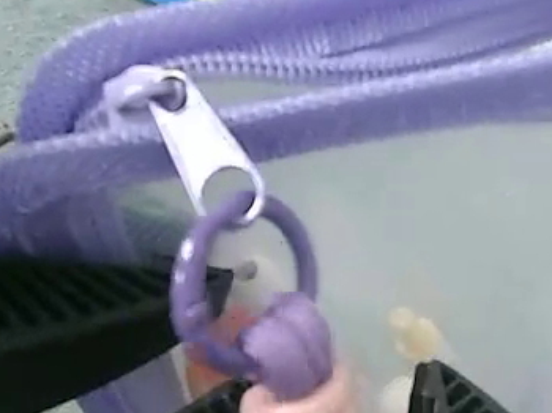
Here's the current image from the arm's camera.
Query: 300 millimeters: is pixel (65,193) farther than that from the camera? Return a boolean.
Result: false
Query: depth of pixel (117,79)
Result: about 106 millimeters
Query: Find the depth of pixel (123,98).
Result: about 104 millimeters
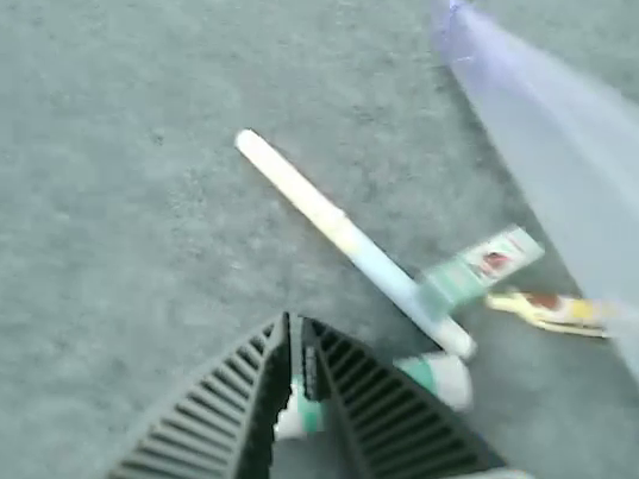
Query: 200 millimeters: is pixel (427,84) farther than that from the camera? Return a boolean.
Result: true
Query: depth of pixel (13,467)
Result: about 185 millimeters
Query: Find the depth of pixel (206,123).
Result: about 270 millimeters
